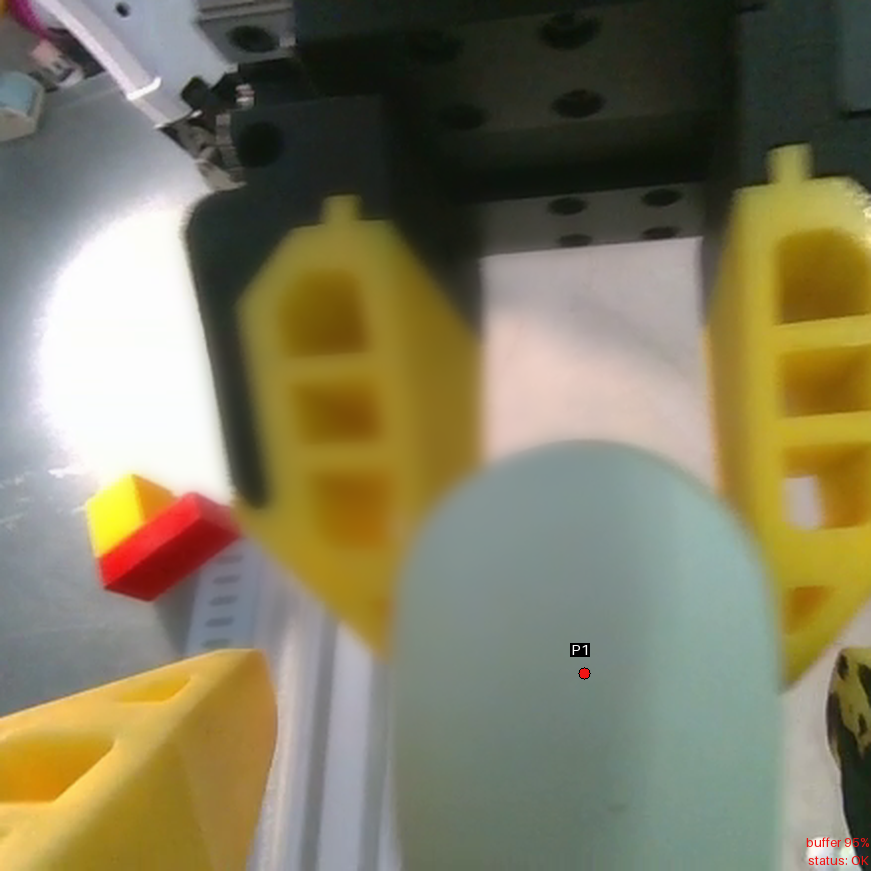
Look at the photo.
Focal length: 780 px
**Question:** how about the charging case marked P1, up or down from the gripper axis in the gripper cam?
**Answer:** up

